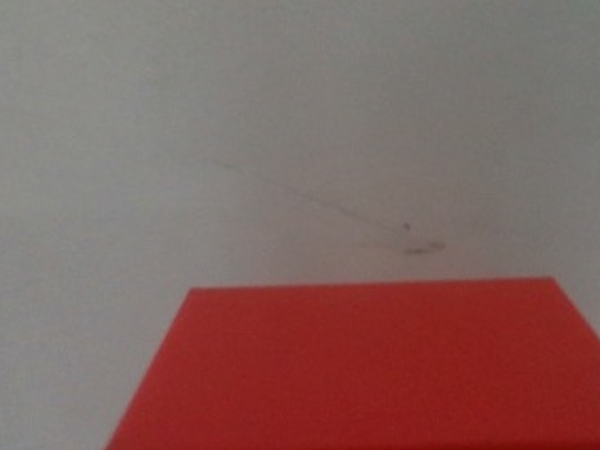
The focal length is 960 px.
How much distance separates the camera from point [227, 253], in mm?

155 millimeters

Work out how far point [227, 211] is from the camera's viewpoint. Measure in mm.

154 millimeters

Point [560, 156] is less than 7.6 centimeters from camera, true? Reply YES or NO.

NO

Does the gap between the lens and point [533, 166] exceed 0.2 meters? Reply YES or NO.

NO

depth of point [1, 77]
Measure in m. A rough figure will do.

0.15 meters

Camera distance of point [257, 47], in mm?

148 millimeters

